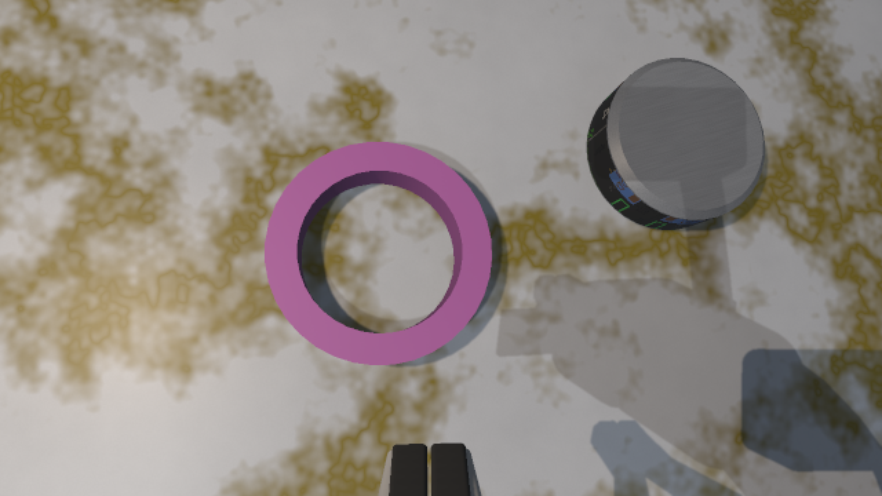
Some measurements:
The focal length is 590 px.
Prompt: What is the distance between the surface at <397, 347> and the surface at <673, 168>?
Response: 0.16 m

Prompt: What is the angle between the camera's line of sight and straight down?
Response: 12°

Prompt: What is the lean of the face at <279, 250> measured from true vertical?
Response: 90°

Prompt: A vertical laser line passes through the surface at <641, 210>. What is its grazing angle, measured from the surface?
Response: 0°

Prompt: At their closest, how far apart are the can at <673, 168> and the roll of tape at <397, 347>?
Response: 0.07 m

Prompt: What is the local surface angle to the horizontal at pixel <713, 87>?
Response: 0°

